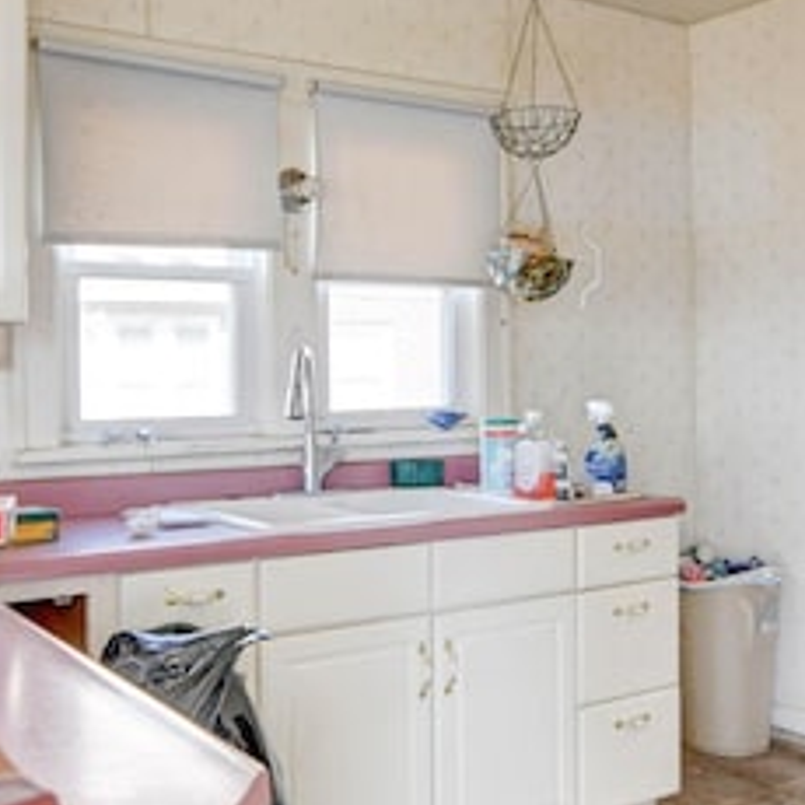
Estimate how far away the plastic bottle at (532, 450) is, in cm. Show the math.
Endpoints: (535, 411), (535, 500)
Physical span ≈ 24.2 cm
Span in the image = 500 − 411 = 89 px
Focal length ≈ 1100 px
Distance from the camera = focal length × physical span / span in the image = 1100 × 24.2 / 89 = 299.1 cm
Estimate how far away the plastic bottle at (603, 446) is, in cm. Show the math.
Endpoints: (605, 400), (605, 494)
Physical span ≈ 27.2 cm
Span in the image = 494 − 400 = 94 px
Distance from the camera = focal length × physical span / span in the image = 1100 × 27.2 / 94 = 318.3 cm
